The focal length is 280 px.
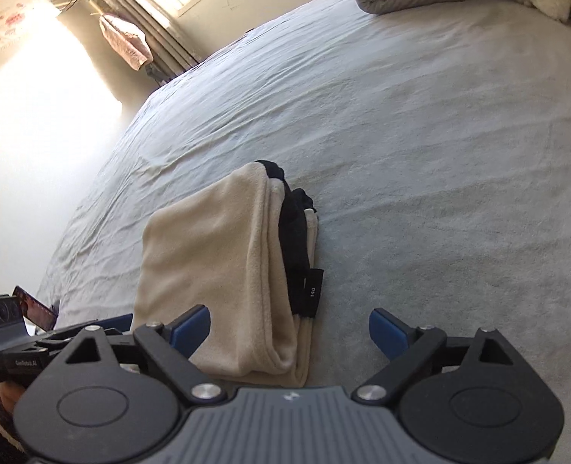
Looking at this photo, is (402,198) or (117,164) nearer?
(402,198)

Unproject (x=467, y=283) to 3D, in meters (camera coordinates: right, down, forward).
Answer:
(0.109, 0.030, 0.141)

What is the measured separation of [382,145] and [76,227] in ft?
3.515

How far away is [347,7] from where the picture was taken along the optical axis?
630 millimetres

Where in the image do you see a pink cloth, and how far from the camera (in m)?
(126, 42), 1.709 m

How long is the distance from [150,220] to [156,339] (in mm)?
217

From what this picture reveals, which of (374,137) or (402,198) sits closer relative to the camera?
(402,198)

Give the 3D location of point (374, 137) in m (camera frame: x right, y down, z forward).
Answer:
(0.087, -0.095, 0.259)

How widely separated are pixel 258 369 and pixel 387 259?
0.109m

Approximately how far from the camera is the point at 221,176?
1.249 feet

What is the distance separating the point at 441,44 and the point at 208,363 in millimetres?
454

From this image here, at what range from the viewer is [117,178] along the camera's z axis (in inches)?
32.30

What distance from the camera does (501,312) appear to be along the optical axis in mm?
120

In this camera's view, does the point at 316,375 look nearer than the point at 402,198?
Yes

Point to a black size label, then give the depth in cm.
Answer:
(312, 292), 18.4 cm

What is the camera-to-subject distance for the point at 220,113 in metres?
0.546

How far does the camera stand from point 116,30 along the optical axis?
1.619 meters

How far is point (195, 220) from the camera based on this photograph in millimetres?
225

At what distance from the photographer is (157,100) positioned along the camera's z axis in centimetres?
131.7
